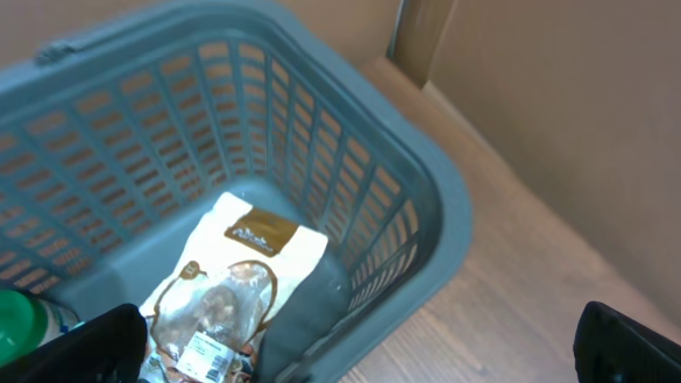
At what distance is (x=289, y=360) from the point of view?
40.5 centimetres

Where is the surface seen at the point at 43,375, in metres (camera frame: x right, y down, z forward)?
(-0.051, 0.031, 0.065)

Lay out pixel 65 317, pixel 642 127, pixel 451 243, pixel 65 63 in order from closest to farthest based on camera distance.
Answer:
pixel 451 243 < pixel 65 63 < pixel 65 317 < pixel 642 127

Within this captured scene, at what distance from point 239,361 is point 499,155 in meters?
0.491

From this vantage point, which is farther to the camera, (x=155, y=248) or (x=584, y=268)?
(x=584, y=268)

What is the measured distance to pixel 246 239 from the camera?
1.421ft

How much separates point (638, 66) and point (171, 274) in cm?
56.1

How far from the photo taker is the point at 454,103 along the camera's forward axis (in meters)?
0.656

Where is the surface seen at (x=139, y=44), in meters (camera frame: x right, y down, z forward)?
(-0.150, -0.109, 0.282)

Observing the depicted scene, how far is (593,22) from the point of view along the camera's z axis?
0.407 meters

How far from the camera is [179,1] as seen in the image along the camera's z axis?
0.944 feet

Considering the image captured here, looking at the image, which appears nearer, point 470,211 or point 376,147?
point 470,211

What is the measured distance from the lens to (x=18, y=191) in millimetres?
301

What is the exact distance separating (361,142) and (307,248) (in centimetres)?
19.3

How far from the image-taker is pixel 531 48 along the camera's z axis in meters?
0.482

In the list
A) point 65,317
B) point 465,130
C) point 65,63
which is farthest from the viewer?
point 465,130

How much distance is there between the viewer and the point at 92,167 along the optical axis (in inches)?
13.06

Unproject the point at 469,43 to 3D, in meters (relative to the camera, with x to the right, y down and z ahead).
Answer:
(0.195, -0.223, 0.565)

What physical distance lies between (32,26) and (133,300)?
284 millimetres

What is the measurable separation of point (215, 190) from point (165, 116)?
14.4 centimetres

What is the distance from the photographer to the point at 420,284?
0.673 ft

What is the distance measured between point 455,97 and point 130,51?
20.11 inches

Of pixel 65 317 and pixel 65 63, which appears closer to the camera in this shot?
pixel 65 63
